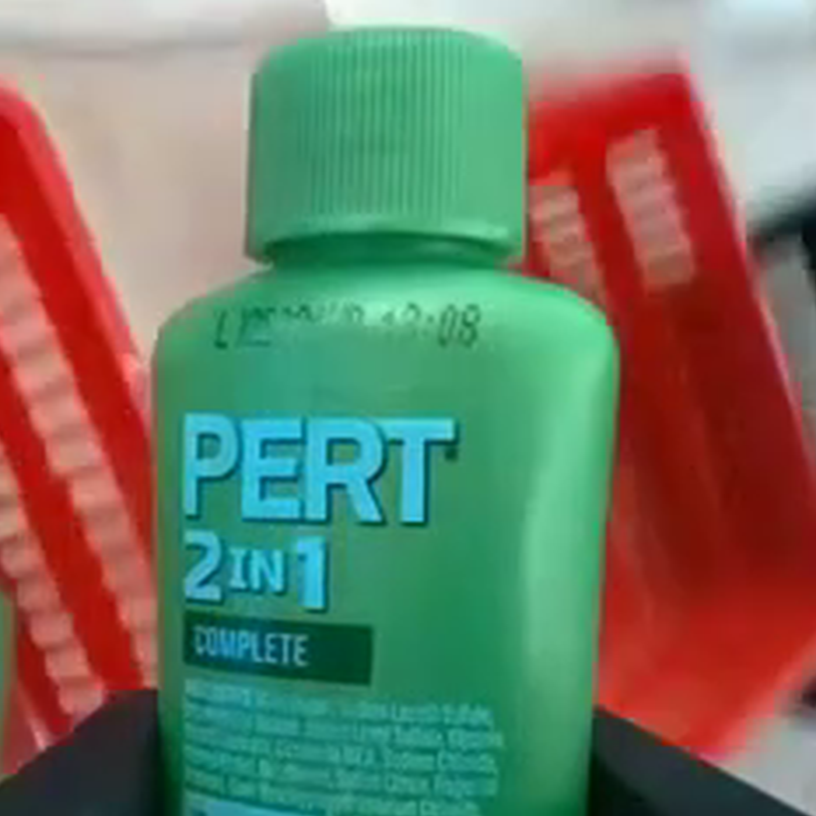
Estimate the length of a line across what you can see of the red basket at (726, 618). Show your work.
Actual span ≈ 15.9 cm
Opposite edges: (636, 79), (743, 736)
Span in the image = √((743 - 636)² + (736 - 79)²) = 666 px
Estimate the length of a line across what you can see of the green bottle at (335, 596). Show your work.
Actual span ≈ 3.3 cm
Opposite edges: (161, 596), (595, 598)
Span in the image = √((595 - 161)² + (598 - 596)²) = 434 px
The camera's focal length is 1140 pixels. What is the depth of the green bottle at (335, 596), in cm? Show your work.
Depth = focal length · actual span / span in the image = 1140 · 3.3 / 434 = 8.7 cm
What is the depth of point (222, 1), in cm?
26.4
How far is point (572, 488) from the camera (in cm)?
8.2
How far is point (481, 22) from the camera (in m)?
0.319
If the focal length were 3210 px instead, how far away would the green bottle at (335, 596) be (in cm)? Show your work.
Depth = focal length · actual span / span in the image = 3210 · 3.3 / 434 = 24.4 cm
